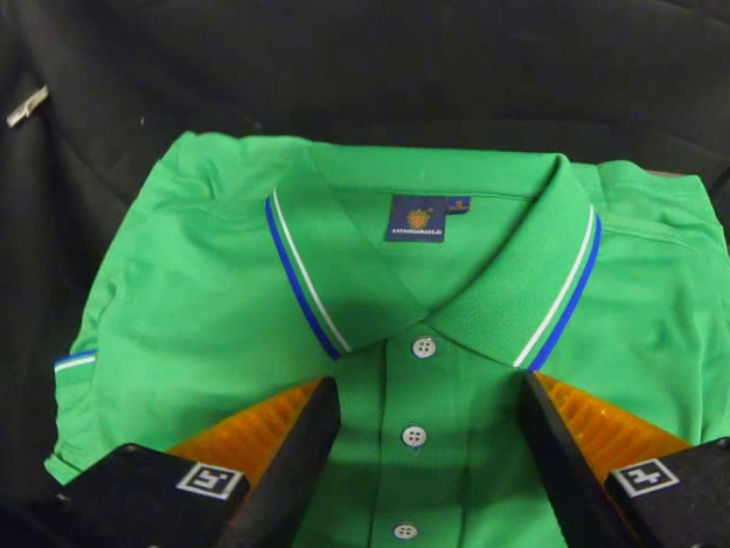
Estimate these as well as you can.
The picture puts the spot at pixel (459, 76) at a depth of 547 mm.
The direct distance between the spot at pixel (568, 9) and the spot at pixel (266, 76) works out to 532 mm.
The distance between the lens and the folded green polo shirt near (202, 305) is 166 mm.
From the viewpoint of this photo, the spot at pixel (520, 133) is 636 mm away.
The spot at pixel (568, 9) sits 371 mm from the camera.
